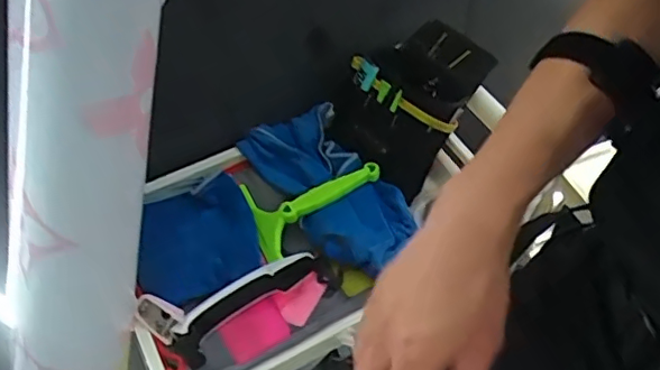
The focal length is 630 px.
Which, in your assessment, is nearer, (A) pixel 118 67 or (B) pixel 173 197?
(A) pixel 118 67

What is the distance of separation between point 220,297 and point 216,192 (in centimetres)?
15.2

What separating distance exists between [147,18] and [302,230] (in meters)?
0.472

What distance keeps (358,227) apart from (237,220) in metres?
0.160

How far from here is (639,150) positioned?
1.273 feet

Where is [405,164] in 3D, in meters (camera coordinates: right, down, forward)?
(0.101, -0.028, 0.841)

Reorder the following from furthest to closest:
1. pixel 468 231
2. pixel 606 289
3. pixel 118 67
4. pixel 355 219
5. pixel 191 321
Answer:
pixel 355 219
pixel 191 321
pixel 118 67
pixel 606 289
pixel 468 231

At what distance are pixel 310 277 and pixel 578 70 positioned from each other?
46.5 centimetres

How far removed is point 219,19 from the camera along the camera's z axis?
17.21 inches

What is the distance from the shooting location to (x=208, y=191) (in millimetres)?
839

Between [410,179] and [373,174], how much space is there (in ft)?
0.174

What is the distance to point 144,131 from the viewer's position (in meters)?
0.598

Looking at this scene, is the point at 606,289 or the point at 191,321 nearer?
the point at 606,289

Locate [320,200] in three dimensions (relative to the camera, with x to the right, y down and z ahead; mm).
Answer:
(-12, 20, 817)

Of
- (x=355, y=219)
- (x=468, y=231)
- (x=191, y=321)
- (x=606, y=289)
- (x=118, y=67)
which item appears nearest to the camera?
(x=468, y=231)

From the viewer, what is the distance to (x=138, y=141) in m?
0.613

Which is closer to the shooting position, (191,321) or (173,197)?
(191,321)

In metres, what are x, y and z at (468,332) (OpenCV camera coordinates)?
(0.082, 0.087, 0.370)

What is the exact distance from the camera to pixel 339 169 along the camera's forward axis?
86.5 cm

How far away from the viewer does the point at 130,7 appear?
0.364 metres

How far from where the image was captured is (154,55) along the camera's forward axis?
46.3cm

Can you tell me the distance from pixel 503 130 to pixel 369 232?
40.5 cm

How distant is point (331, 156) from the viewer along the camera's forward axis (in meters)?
0.899
